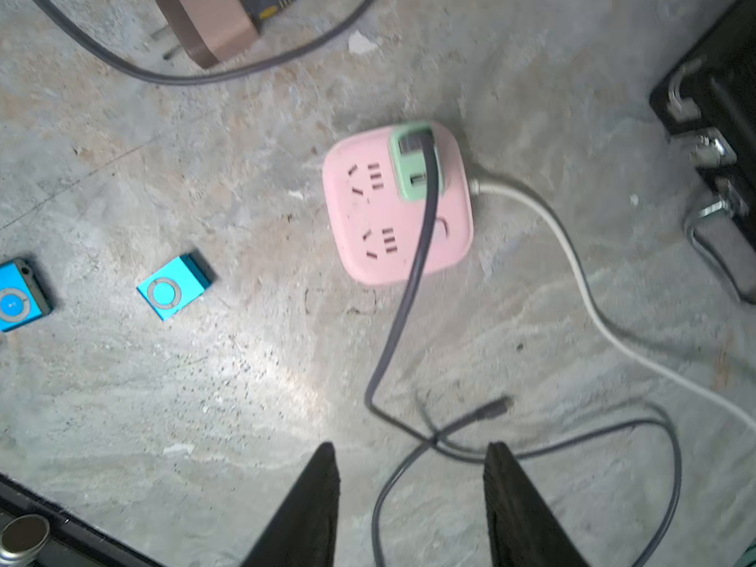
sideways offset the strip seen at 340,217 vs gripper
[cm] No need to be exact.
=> 5 left
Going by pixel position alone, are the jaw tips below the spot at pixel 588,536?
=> no
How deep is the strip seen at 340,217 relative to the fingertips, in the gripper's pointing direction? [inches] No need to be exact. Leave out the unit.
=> 7
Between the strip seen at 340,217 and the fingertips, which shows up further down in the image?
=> the fingertips
